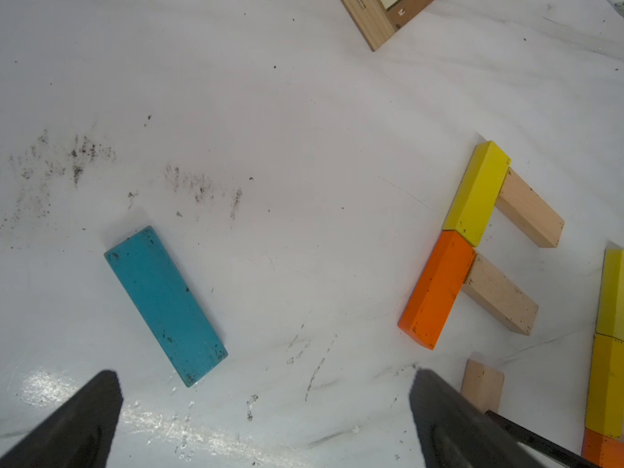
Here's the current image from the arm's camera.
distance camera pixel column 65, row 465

About 67 millimetres.

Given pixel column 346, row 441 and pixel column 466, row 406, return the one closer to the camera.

Closer: pixel column 466, row 406

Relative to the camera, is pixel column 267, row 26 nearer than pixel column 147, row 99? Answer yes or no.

No

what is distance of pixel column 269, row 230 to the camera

Maybe 217 millimetres.

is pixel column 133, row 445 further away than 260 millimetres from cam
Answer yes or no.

No

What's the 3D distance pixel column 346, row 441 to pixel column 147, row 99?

It's about 266 millimetres.

